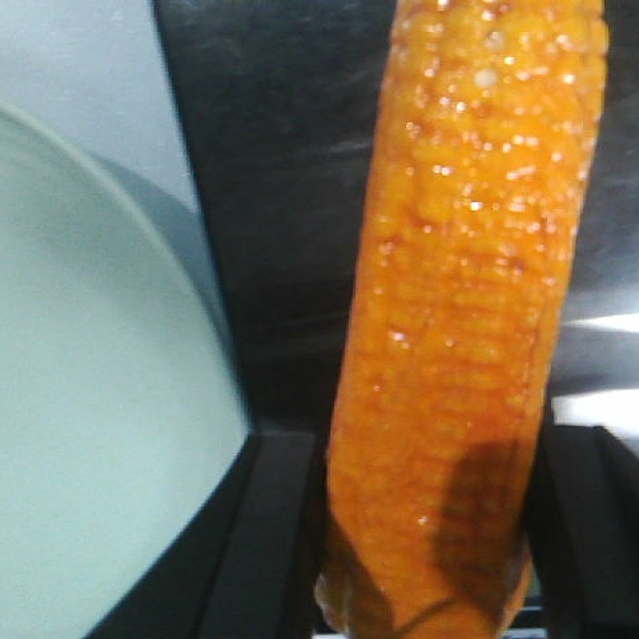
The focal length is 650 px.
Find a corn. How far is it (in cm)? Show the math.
Position in the image: (491, 89)
Opposite edges: (353, 301), (555, 330)
Apparent size = sqrt((555 - 353)^2 + (330 - 301)^2) = 204 px
Real size ≈ 3.1 cm
Distance from the camera = focal length * real size / apparent size = 650 * 3.1 / 204 = 9.9 cm
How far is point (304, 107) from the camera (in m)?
0.14
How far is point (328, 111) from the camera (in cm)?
13.7
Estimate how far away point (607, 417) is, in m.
0.14
